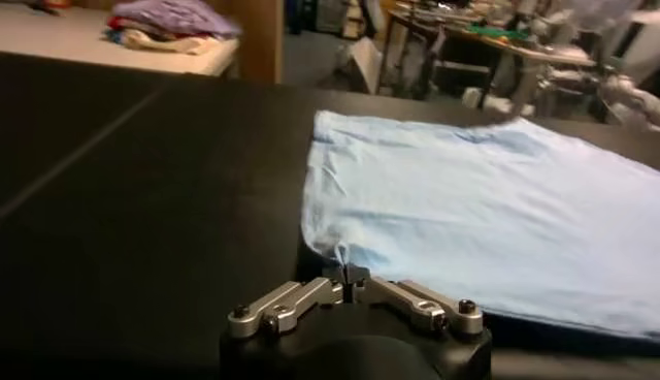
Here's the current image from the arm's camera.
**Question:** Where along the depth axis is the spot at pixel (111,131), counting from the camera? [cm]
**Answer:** 43.9 cm

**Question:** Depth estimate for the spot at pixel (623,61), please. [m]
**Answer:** 1.691 m

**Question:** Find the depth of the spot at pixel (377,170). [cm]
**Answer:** 43.5 cm

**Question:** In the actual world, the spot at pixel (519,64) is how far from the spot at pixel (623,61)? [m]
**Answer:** 1.227 m

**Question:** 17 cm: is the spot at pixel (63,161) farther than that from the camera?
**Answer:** yep

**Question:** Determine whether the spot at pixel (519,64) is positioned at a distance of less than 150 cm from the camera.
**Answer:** nope

